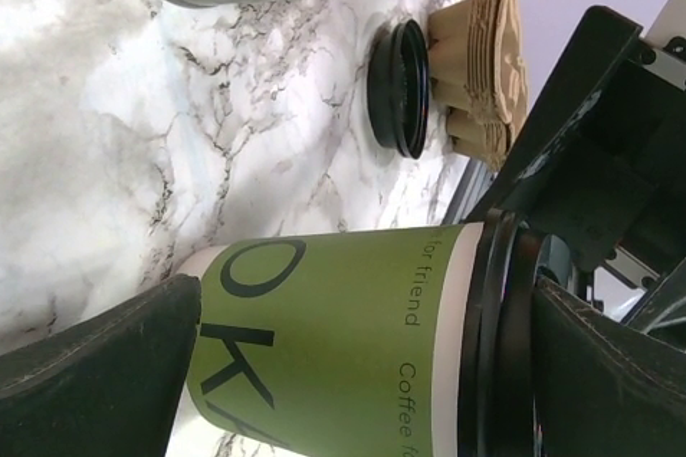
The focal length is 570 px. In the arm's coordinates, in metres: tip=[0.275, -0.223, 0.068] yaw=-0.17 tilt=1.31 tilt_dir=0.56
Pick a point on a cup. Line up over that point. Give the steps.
Cup: at (368, 352)
Spot straight below the gripper: (353, 290)
Offset right in the image ≈ -0.008 m, after correcting for the viewing angle (in raw pixels, the point is right of the landing spot)
Offset up in the image ≈ -0.014 m
Image right, in the arm's axes = (cos(yaw), sin(yaw)) = (cos(-0.17), sin(-0.17)) = (0.986, -0.169)
Image up, in the arm's axes = (-sin(yaw), cos(yaw)) = (0.169, 0.986)
Move = offset right · image right + offset up · image up = -0.008 · (0.986, -0.169) + (-0.014) · (0.169, 0.986) = (-0.010, -0.012) m
Target = tip + move = (0.275, -0.223) + (-0.010, -0.012) = (0.265, -0.235) m
Distance to move = √((-0.010)² + (-0.012)²) = 0.016 m
Already lined up (within 0.02 m)? 0.016 < 0.02, so yes
